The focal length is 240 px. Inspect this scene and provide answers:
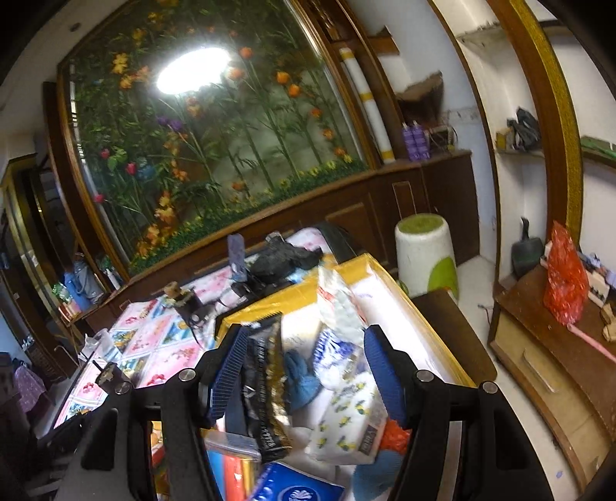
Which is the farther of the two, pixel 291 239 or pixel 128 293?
pixel 128 293

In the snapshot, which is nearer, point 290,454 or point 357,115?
point 290,454

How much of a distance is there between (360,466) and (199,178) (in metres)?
1.443

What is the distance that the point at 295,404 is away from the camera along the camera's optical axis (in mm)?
195

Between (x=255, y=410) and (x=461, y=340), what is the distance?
52.5 cm

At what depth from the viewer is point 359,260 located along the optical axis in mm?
313

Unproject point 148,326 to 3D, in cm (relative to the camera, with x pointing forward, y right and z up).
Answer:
(52.9, -42.5, -16.3)

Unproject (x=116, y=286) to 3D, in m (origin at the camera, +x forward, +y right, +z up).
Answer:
(1.354, -1.395, -0.153)

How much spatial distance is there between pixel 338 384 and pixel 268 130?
134.7 centimetres

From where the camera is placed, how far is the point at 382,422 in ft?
0.416

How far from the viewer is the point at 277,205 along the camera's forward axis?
1.287 meters

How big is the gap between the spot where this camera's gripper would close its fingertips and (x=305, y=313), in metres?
0.199

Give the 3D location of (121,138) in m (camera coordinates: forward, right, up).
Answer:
(1.002, -1.170, 0.819)

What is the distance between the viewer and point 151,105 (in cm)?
95.9

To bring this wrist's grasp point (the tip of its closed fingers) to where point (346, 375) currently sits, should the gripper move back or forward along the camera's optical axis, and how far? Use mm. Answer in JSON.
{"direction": "forward", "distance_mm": 67}

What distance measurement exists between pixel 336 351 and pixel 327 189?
114.6 cm

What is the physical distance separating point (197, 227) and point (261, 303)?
1.216m

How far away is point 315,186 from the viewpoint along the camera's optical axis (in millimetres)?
1289

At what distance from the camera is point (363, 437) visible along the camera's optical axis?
113 millimetres

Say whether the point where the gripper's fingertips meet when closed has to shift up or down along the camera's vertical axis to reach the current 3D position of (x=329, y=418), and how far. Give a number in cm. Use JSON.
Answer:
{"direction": "down", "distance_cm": 7.6}

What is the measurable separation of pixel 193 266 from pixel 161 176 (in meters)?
0.599

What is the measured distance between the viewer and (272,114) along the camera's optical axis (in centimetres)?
114.3

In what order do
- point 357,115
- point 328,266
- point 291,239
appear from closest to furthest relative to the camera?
point 328,266
point 291,239
point 357,115

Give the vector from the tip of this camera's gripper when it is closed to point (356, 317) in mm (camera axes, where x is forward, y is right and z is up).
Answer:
(51, 40, -4)

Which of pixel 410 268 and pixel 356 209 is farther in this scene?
pixel 356 209

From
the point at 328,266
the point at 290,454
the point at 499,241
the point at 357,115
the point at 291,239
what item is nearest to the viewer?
the point at 290,454

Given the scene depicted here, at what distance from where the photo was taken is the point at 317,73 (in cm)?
103.9
